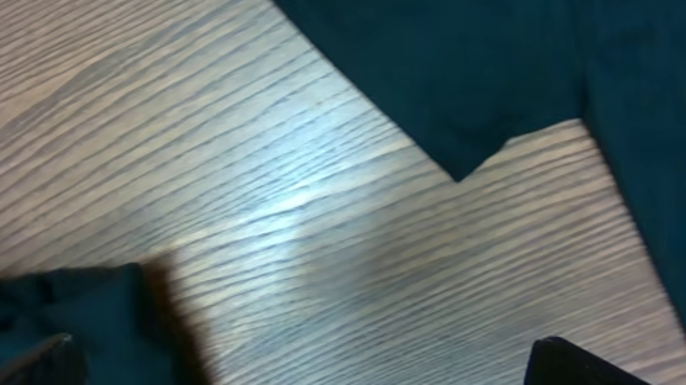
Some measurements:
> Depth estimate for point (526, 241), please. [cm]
27.5 centimetres.
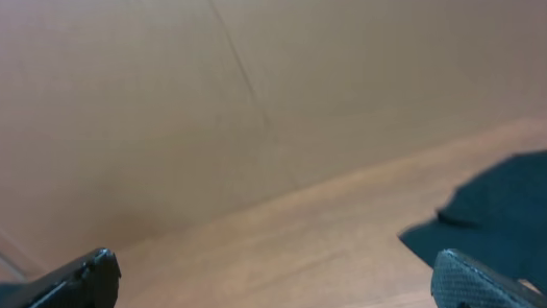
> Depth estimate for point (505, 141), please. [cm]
69.2 centimetres.
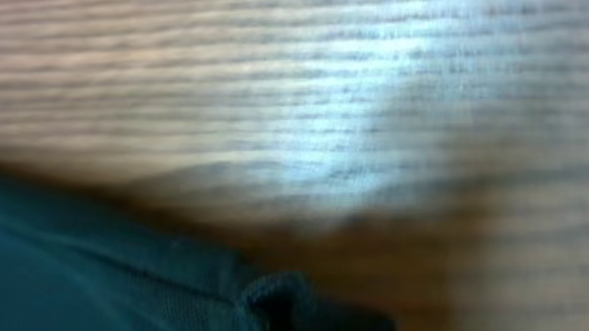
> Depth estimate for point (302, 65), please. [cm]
14.8 centimetres.
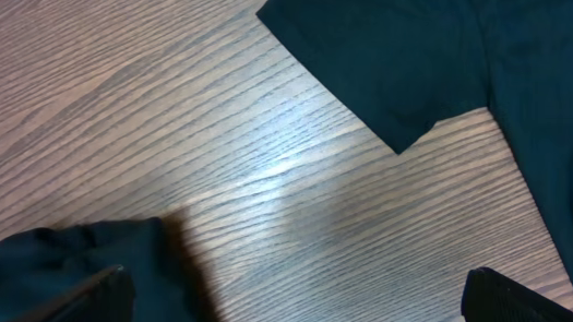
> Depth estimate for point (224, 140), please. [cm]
28.4 centimetres.
